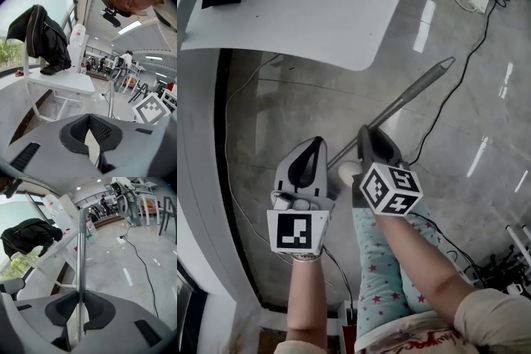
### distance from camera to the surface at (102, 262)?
Roughly 59 centimetres from the viewpoint.

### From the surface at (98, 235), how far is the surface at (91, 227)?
approx 72 centimetres

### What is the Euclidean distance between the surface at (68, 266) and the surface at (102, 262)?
Estimated: 57 centimetres.

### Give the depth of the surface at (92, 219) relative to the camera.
250 centimetres from the camera.

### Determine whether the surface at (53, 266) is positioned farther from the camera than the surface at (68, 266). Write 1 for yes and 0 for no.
0

